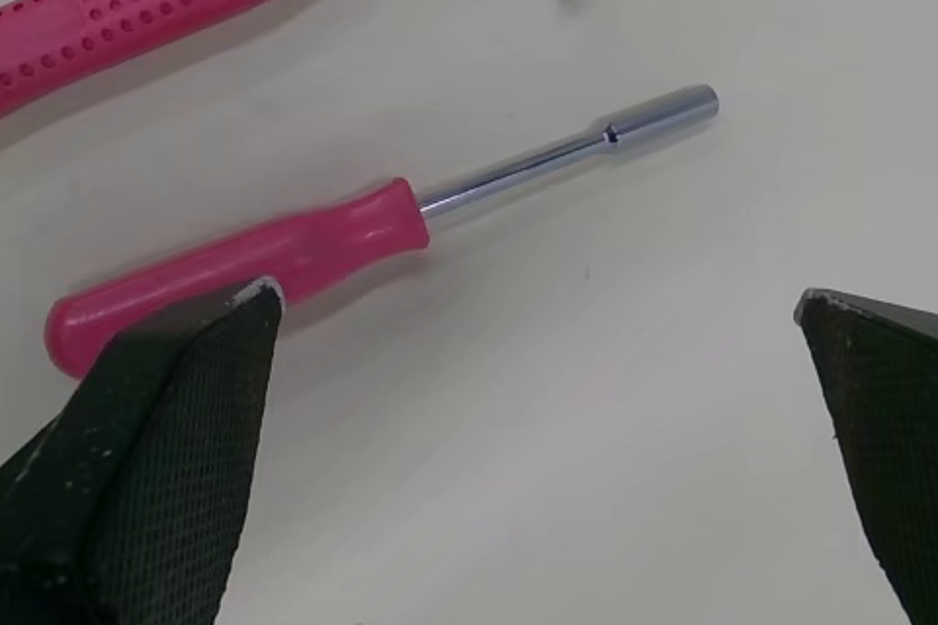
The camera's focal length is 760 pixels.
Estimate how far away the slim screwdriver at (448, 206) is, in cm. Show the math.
True span ≈ 17.0 cm
Endpoints: (45, 342), (710, 118)
Span in the image = √((710 − 45)² + (342 − 118)²) = 702 px
Distance = focal length × true span ÷ span in the image = 760 × 17.0 ÷ 702 = 18.4 cm
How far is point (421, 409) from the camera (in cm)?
19.2
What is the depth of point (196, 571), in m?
0.071
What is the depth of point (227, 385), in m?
0.080
